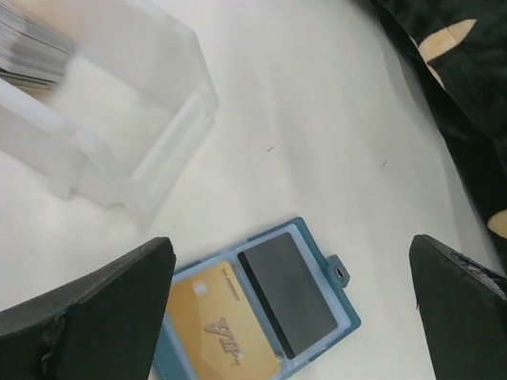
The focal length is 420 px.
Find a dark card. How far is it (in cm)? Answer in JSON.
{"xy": [277, 272], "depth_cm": 31.9}
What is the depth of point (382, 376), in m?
0.338
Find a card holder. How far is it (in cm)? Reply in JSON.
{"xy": [261, 313], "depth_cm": 29.7}
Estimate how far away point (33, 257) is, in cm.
24.9
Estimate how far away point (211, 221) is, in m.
0.318
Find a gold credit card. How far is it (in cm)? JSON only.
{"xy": [232, 358], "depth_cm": 27.3}
